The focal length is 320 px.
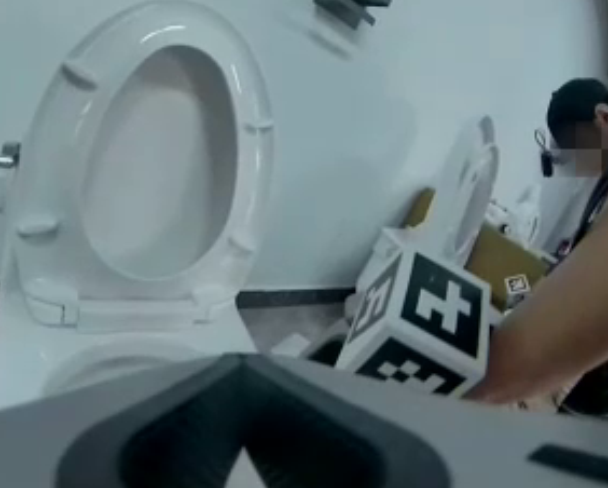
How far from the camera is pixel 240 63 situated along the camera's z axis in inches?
15.79

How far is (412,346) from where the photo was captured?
0.551 feet

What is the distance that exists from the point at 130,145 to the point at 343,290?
4.183 ft

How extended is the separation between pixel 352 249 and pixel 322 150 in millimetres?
537

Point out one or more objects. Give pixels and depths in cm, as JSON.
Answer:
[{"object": "toilet", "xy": [130, 186], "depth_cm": 41.1}]

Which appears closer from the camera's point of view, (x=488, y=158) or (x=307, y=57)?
(x=307, y=57)

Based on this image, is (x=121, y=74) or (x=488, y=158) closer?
(x=121, y=74)

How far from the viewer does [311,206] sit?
3.698 feet

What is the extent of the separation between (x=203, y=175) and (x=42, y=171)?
23.2 centimetres

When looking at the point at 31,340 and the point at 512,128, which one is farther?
the point at 512,128

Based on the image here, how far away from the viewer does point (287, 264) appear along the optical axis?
123.3 cm

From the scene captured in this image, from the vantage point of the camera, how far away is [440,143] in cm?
136.7

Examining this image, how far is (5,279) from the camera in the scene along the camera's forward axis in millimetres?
337

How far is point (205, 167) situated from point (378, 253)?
30.02 inches

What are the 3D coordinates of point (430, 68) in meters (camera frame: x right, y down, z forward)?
(0.486, -0.629, 1.080)

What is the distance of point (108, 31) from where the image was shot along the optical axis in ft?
0.92

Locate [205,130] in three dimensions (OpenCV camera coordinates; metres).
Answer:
(-0.143, -0.166, 0.442)

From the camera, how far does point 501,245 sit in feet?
3.95
